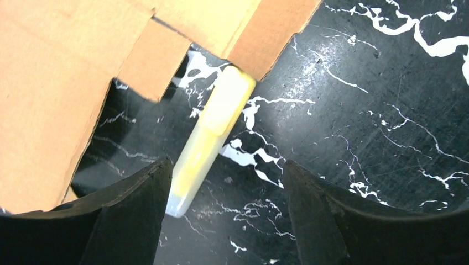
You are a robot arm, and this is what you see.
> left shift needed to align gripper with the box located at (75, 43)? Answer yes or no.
Yes
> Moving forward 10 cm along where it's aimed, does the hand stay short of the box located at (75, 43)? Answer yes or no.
No
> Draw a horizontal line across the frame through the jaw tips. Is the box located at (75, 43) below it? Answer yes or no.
No
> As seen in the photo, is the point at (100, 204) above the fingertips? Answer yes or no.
No
